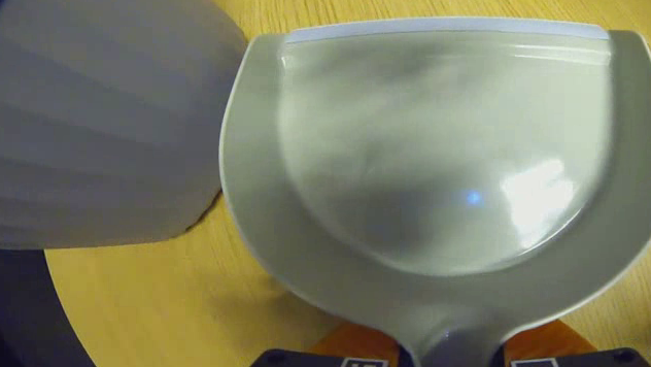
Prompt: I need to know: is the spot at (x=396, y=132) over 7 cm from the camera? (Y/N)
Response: Y

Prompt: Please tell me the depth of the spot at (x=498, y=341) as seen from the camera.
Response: roughly 8.4 cm

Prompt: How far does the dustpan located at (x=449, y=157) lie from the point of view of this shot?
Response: roughly 12.7 cm

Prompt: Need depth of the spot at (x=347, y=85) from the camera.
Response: roughly 14.3 cm

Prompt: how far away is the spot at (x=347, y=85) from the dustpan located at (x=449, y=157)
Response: roughly 5.9 cm

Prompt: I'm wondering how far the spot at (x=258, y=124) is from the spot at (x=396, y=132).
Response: roughly 6.3 cm

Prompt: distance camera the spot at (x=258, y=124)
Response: roughly 14.8 cm

